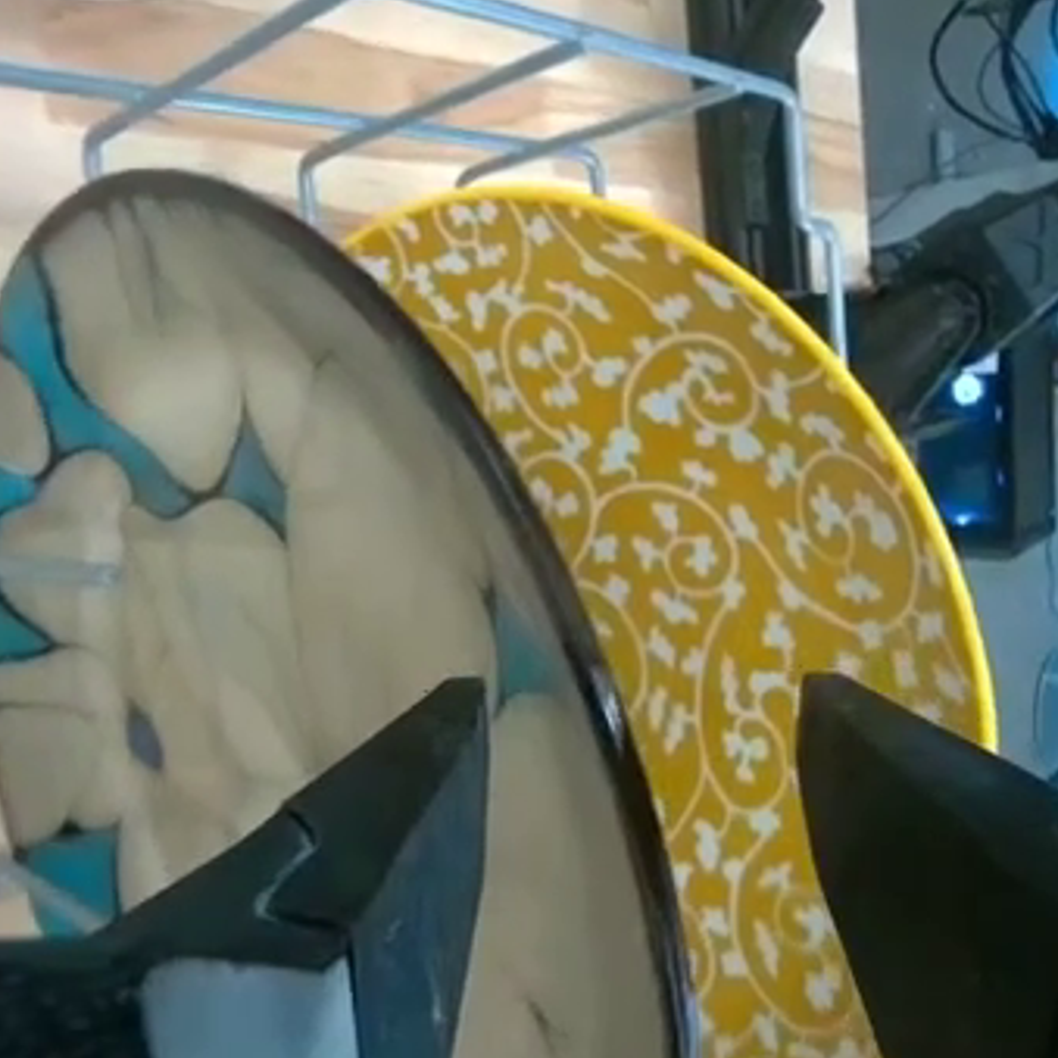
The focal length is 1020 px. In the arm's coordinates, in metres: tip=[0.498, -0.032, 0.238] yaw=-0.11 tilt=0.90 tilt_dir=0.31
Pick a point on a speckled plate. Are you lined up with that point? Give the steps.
Speckled plate: pixel (235, 444)
Going straight down, the gripper lands at: (536, 696)
Gap right in the image ≈ 0.003 m
Gap up in the image ≈ 0.034 m
Image right, in the arm's axes = (cos(yaw), sin(yaw)) = (cos(-0.11), sin(-0.11)) = (0.994, -0.110)
Image up, in the arm's axes = (-sin(yaw), cos(yaw)) = (0.110, 0.994)
Move = gap right × image right + gap up × image up = 0.003 × (0.994, -0.110) + 0.034 × (0.110, 0.994) = (0.007, 0.033) m
New position = tip + move = (0.498, -0.032) + (0.007, 0.033) = (0.505, 0.001) m
Distance to move = √(0.007² + 0.033²) = 0.034 m
Lined up (within 0.02 m)? 0.034 ≥ 0.02, so no
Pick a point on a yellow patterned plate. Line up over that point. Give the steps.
Yellow patterned plate: pixel (725, 488)
Going straight down, the gripper lands at: (536, 696)
Gap right in the image ≈ 0.077 m
Gap up in the image ≈ 0.027 m
Image right, in the arm's axes = (cos(yaw), sin(yaw)) = (cos(-0.11), sin(-0.11)) = (0.994, -0.110)
Image up, in the arm's axes = (-sin(yaw), cos(yaw)) = (0.110, 0.994)
Move = gap right × image right + gap up × image up = 0.077 × (0.994, -0.110) + 0.027 × (0.110, 0.994) = (0.080, 0.018) m
New position = tip + move = (0.498, -0.032) + (0.080, 0.018) = (0.578, -0.014) m
Distance to move = √(0.080² + 0.018²) = 0.082 m
Already lined up (within 0.02 m)? 0.082 ≥ 0.02, so no
